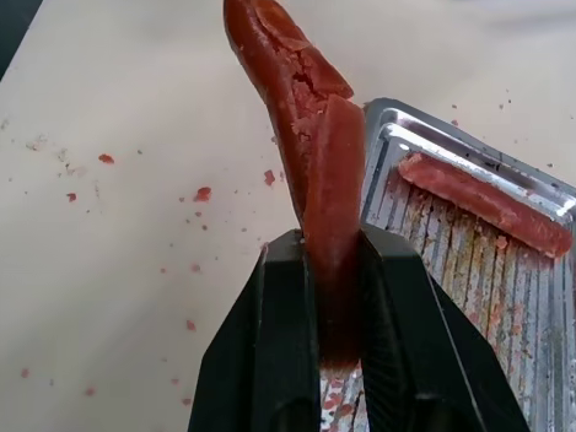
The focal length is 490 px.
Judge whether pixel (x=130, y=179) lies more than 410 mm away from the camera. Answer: no
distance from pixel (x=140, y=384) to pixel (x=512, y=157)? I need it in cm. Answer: 20.9 cm
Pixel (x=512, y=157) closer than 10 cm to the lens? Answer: no
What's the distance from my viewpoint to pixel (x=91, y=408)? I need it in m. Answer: 0.155 m
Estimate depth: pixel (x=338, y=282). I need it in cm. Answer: 8.2 cm
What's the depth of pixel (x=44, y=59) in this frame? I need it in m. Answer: 0.210 m
